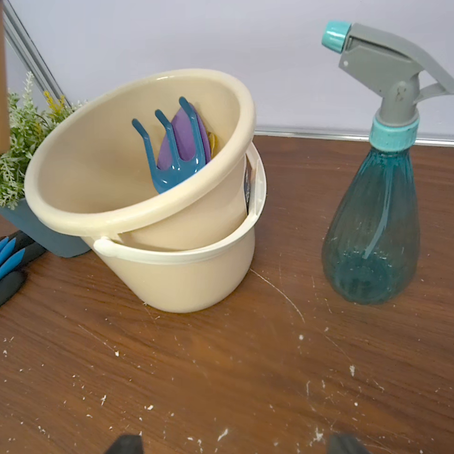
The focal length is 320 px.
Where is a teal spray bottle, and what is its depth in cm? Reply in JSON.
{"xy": [369, 253], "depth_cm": 28.7}
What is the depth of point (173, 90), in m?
0.343
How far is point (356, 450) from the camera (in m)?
0.084
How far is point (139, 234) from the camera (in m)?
0.245
